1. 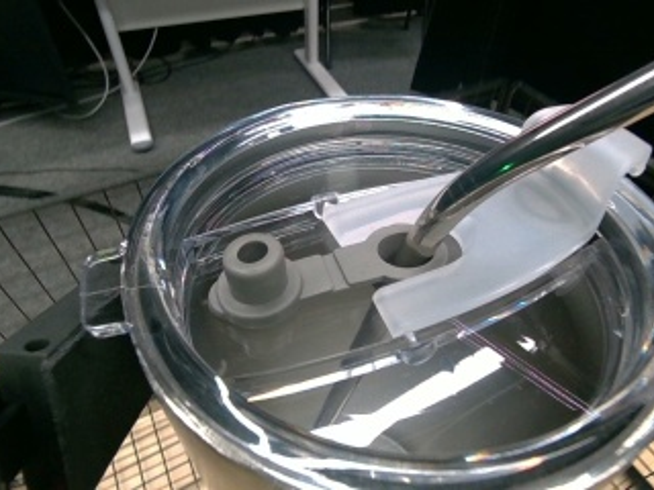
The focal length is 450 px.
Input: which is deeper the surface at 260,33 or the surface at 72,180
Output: The surface at 260,33
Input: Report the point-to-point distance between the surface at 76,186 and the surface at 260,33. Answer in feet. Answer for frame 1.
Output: 3.9ft
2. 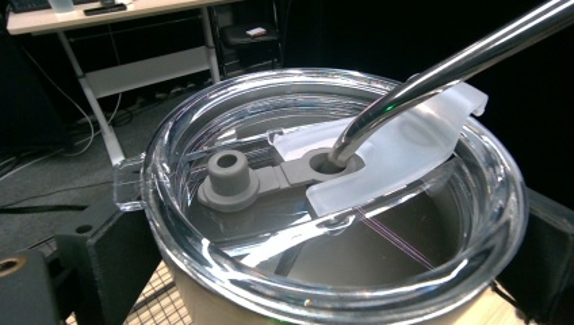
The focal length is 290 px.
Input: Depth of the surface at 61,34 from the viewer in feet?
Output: 4.8ft
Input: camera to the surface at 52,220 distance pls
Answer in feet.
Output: 4.3ft
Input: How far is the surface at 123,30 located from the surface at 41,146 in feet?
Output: 2.6ft
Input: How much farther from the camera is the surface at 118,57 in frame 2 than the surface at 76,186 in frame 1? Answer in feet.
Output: 1.1ft
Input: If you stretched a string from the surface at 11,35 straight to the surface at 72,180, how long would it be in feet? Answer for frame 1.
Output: 1.5ft
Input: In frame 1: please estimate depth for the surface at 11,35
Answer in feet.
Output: 4.6ft
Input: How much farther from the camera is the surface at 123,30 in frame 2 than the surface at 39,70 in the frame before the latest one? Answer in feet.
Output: 0.8ft
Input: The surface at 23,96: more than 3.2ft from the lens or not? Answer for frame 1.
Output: Yes
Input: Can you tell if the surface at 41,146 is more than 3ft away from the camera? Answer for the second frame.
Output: Yes
